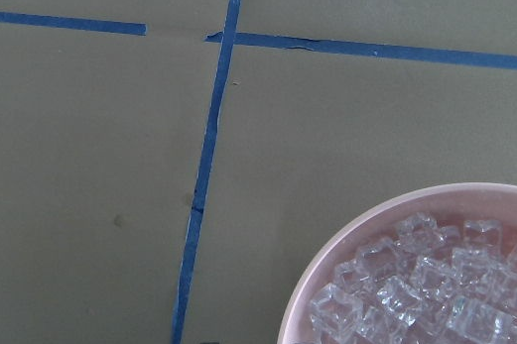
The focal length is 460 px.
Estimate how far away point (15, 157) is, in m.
0.396
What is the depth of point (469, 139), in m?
0.323
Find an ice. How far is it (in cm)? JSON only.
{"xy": [334, 310], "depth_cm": 27.7}
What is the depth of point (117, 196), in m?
0.370
